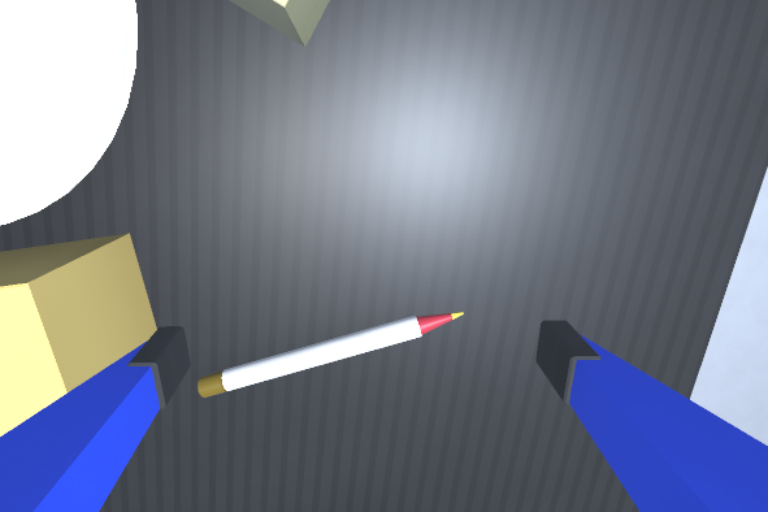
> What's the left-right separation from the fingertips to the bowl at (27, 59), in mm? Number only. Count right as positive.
-126
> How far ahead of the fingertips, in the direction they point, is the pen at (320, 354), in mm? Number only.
43
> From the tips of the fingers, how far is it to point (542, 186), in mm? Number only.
104
